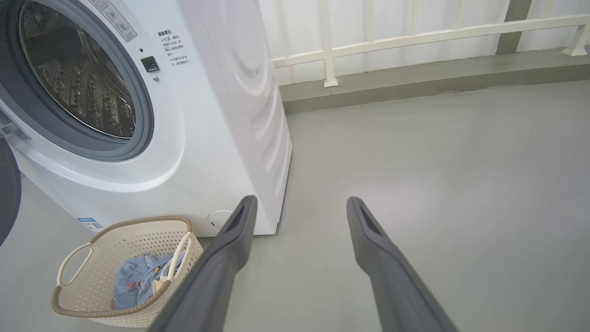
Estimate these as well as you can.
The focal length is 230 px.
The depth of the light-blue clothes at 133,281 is 49.8cm.
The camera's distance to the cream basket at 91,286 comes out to 50.9cm.
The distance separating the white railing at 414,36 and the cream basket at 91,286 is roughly 140.6cm.
